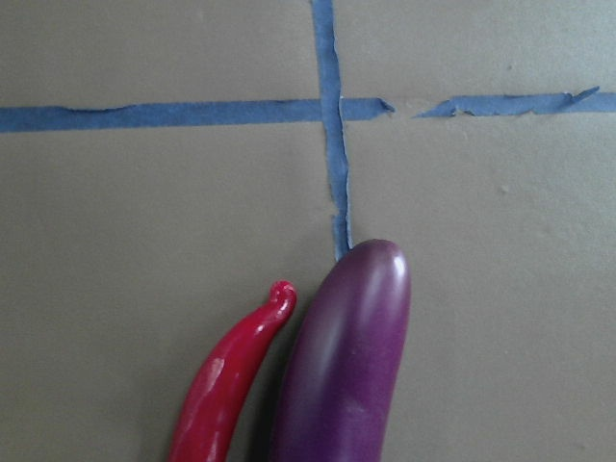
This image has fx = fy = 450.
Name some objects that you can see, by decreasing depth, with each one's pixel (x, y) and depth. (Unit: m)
- blue tape: [590, 100]; 0.228 m
- blue tape: [330, 84]; 0.202 m
- blue tape: [196, 114]; 0.189 m
- red chili pepper: [215, 398]; 0.163 m
- purple eggplant: [338, 385]; 0.154 m

